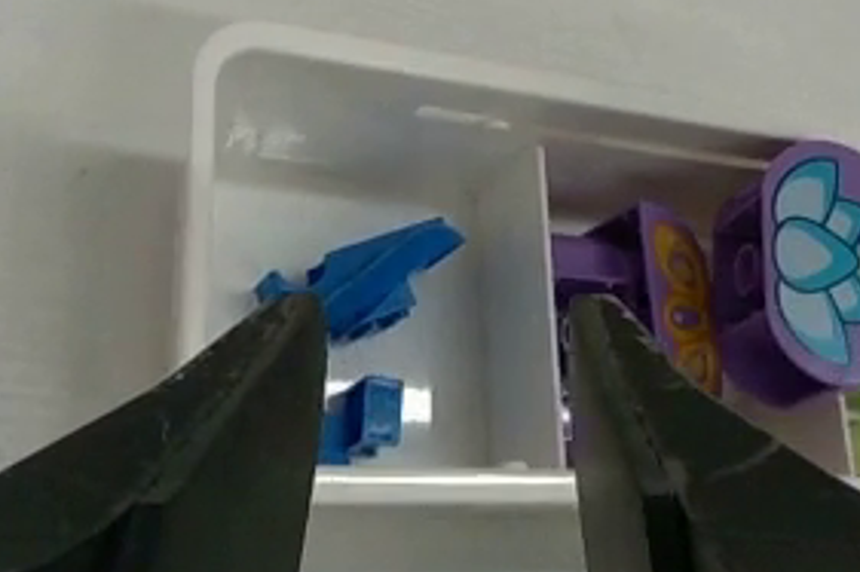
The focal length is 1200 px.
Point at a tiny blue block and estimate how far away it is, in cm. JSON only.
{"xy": [362, 286], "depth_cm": 28.3}
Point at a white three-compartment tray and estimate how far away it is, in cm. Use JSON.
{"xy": [329, 142], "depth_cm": 29.0}
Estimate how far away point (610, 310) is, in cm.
13.5
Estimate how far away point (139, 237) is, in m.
0.289
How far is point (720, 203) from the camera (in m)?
0.338
